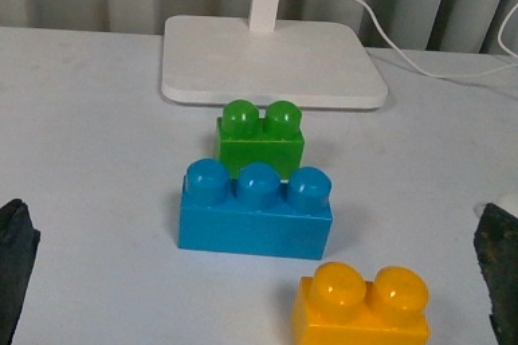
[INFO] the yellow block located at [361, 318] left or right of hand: Right.
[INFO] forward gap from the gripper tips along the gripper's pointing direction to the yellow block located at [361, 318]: 10.4 centimeters.
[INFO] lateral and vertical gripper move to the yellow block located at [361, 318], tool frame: 7.2 centimeters right, 15.5 centimeters down.
